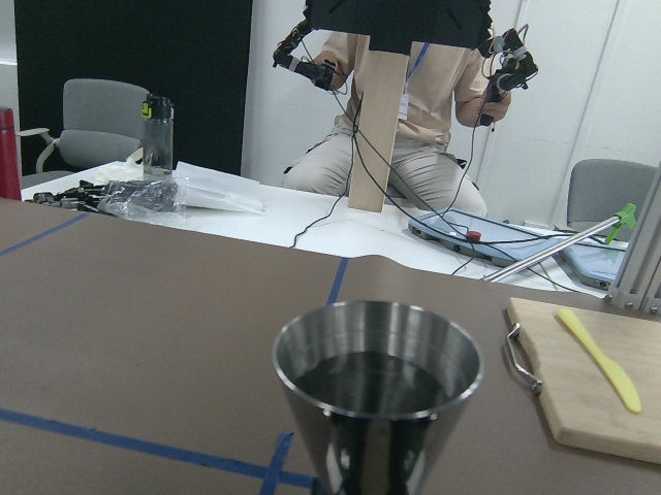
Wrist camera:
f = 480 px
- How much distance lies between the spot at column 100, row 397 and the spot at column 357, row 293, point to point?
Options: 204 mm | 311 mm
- 311 mm
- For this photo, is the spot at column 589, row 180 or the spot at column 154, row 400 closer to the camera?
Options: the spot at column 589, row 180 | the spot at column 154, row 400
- the spot at column 154, row 400
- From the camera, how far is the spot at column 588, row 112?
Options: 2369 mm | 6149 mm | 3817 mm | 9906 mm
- 2369 mm
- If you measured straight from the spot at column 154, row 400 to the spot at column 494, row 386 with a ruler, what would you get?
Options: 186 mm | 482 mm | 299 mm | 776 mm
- 299 mm
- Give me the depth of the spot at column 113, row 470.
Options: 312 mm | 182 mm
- 312 mm
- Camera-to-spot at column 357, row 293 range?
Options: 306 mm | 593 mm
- 593 mm
